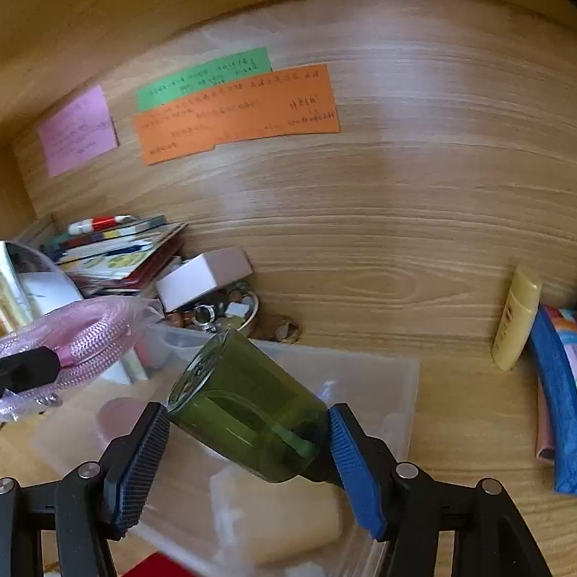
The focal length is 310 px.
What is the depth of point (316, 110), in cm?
20.7
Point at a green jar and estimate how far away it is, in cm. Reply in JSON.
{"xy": [232, 398], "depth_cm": 9.3}
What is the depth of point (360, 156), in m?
0.219
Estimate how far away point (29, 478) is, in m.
0.248
